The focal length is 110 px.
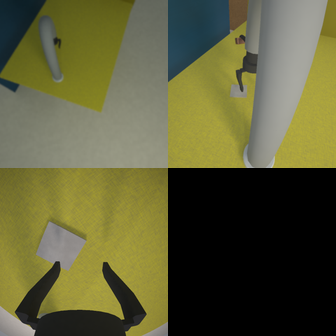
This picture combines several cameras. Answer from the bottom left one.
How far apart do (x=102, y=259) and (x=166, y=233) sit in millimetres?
144

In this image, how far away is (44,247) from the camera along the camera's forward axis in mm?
185

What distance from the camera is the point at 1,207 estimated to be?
15.6 cm

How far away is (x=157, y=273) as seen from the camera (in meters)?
0.213

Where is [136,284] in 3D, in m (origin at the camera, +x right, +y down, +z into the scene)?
(0.122, 0.075, 0.225)

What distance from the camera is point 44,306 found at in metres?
0.265

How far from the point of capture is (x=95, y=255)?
7.68 inches

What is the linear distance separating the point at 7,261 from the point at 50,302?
149 mm

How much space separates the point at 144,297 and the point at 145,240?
0.164 meters

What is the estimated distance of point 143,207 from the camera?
6.16 inches

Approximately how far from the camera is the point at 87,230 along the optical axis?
17.6 centimetres

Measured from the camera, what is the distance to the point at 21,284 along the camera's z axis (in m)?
0.233

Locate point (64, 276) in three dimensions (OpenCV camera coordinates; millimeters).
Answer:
(-39, 51, 217)

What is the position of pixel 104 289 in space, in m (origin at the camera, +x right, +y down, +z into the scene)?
(0.045, 0.083, 0.230)

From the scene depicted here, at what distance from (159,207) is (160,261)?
11.7 centimetres

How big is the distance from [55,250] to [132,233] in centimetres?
14.0

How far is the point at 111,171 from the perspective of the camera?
13.4 centimetres
